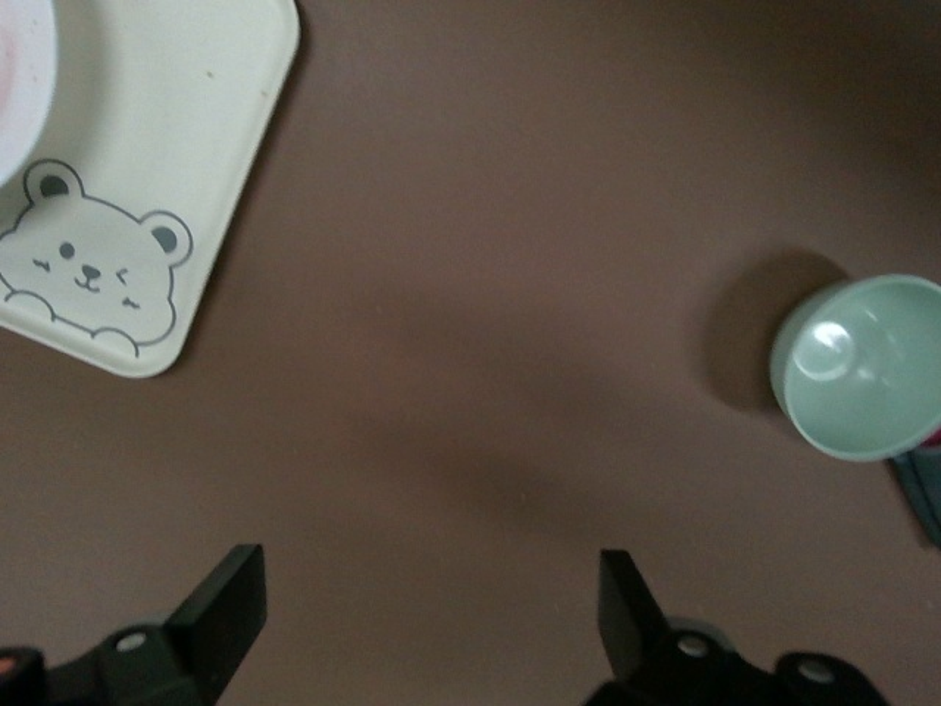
Q1. Which way should I jog the tool to line it up with the white plate located at <115, 214>, left or right?
A1. left

Q2. Depth of the white plate located at <115, 214> from the viewer? No need to be exact.
A2. 35cm

Q3. State the up/down offset of the white plate located at <115, 214> from the gripper's pointing line in the gripper's own frame. No need to be exact.
A3. 13cm up

